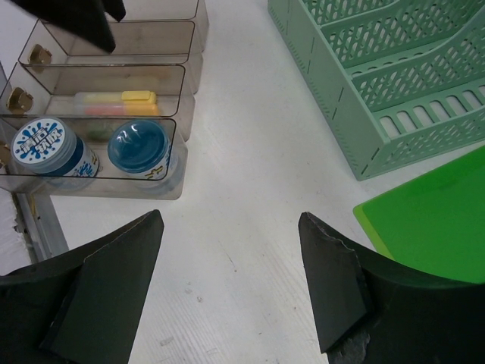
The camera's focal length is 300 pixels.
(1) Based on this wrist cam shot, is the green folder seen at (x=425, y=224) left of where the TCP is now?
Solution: Nope.
